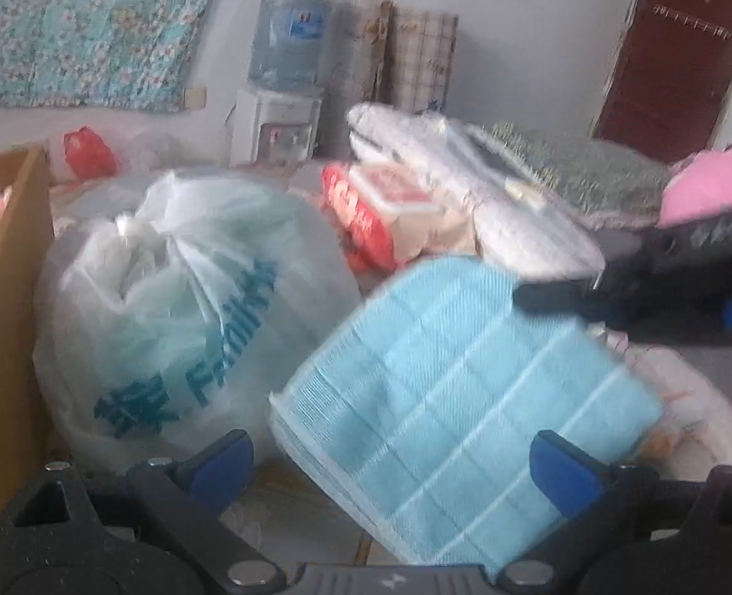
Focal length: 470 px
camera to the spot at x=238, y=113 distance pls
1.677 metres

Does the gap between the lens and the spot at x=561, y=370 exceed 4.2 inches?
yep

